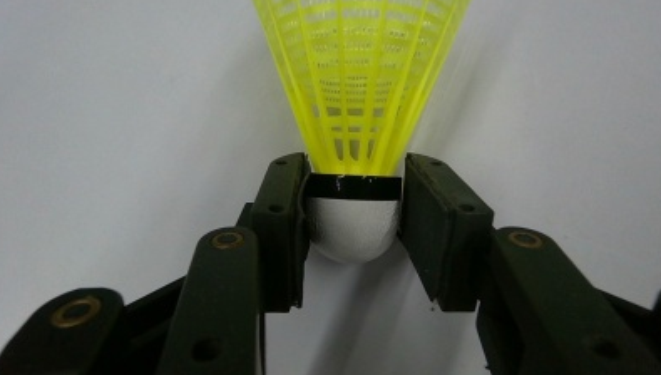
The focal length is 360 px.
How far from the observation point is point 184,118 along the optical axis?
126 mm

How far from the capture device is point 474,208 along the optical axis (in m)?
0.069

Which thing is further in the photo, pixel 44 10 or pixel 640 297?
pixel 44 10

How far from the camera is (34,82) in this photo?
0.134 m

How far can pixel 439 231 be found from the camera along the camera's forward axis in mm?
73

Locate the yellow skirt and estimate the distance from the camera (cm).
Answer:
(363, 66), 7.5 cm

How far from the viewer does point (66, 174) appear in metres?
0.123

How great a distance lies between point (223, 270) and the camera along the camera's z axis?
0.060 meters

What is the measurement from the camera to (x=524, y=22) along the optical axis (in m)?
0.126

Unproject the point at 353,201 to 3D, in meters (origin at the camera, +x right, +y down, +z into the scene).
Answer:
(0.005, 0.003, 0.081)

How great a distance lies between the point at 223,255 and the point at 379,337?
0.059 meters

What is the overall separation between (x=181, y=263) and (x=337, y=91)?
74mm

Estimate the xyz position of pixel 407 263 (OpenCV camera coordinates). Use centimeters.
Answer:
(2.3, 2.3, 10.8)

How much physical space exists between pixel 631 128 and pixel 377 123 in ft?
0.300

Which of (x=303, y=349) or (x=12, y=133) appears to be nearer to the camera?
(x=303, y=349)

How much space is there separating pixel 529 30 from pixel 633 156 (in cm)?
5.3

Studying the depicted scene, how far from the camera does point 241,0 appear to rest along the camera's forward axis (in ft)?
0.450

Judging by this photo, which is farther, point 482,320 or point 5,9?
point 5,9
